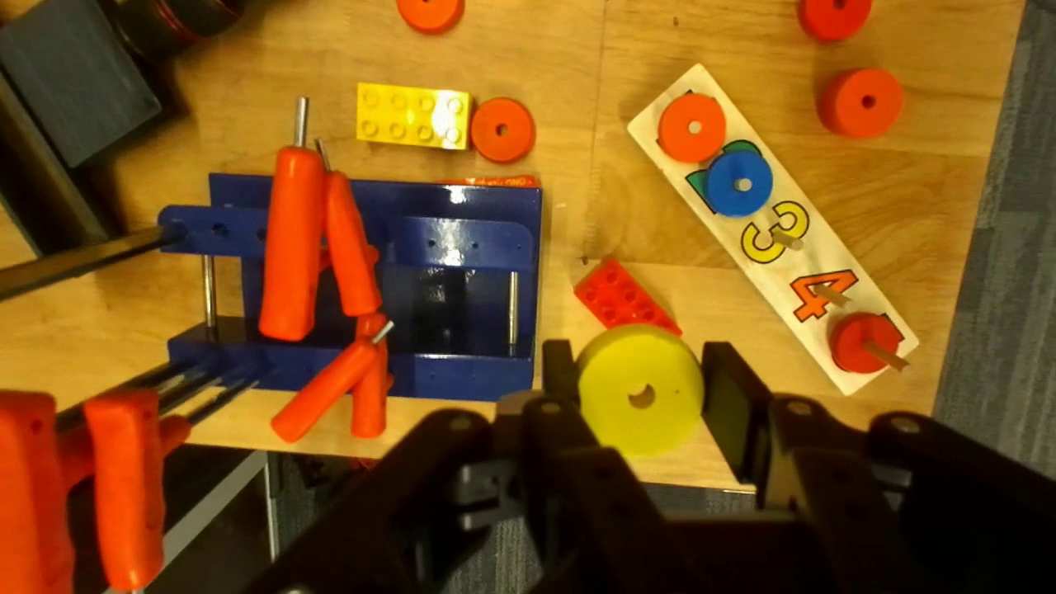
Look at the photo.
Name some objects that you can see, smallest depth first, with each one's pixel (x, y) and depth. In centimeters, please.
1. red-handled screwdriver: [353, 260]; 25.0 cm
2. blue metal rack: [458, 266]; 29.7 cm
3. orange ring: [692, 128]; 33.1 cm
4. orange ring: [865, 102]; 33.3 cm
5. dark gray block: [65, 59]; 33.5 cm
6. blue ring: [723, 197]; 34.0 cm
7. yellow toy brick: [391, 114]; 34.1 cm
8. orange ring: [502, 129]; 35.5 cm
9. red toy brick: [609, 292]; 35.7 cm
10. wooden number peg board: [787, 248]; 35.8 cm

